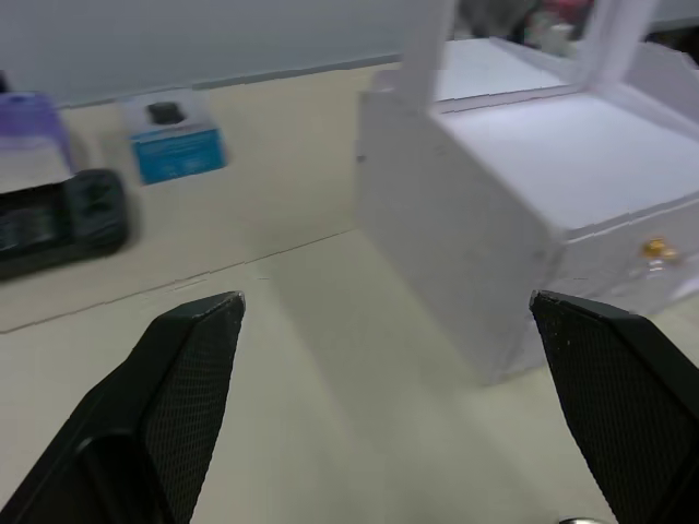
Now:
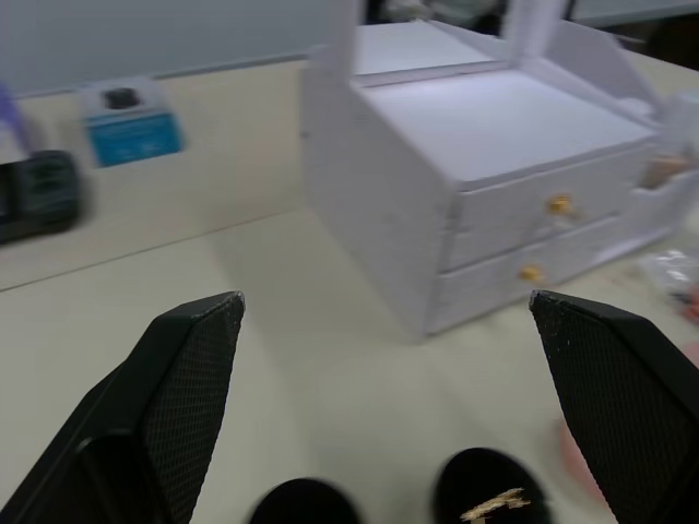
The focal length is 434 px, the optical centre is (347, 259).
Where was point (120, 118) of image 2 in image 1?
[166, 134]
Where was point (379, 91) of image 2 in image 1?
[455, 118]
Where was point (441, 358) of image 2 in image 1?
[518, 405]
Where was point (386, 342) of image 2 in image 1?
[457, 385]
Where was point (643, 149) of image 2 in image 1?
out of view
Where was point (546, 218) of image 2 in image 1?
[639, 262]
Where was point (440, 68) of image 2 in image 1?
[514, 93]
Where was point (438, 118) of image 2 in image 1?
[523, 151]
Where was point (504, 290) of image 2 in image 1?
hidden
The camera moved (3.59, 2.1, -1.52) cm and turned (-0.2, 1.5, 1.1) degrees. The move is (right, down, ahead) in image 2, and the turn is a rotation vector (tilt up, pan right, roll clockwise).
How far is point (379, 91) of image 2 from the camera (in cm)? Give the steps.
In image 1: (455, 118)
Lens distortion: small
Without the rotation = (455, 118) rotated by (0.2, -1.5, -1.1) degrees = (440, 115)
Parallax in x = 440 - 379 = 61 px
Pixels from centre = 440 - 347 = 93 px
Depth = (focal length * move right - pixels from centre * move ahead) / parallax = (434 * 3.59 - 93 * (-1.52)) / 61 = (1558.06 - (-141.36)) / 61 = 1699.42 / 61 = 27.9 cm
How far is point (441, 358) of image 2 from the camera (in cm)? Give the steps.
In image 1: (518, 405)
Lens distortion: small
Without the rotation = (518, 405) rotated by (0.2, -1.5, -1.1) degrees = (508, 399)
Parallax in x = 508 - 441 = 67 px
Pixels from centre = 508 - 347 = 161 px
Depth = (focal length * move right - pixels from centre * move ahead) / parallax = (434 * 3.59 - 161 * (-1.52)) / 67 = (1558.06 - (-244.72)) / 67 = 1802.78 / 67 = 26.9 cm
